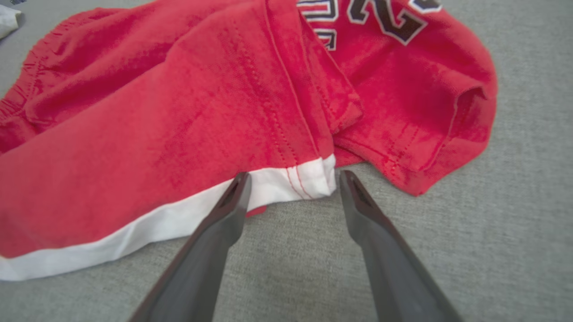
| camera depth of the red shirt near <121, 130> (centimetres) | 10.2 |
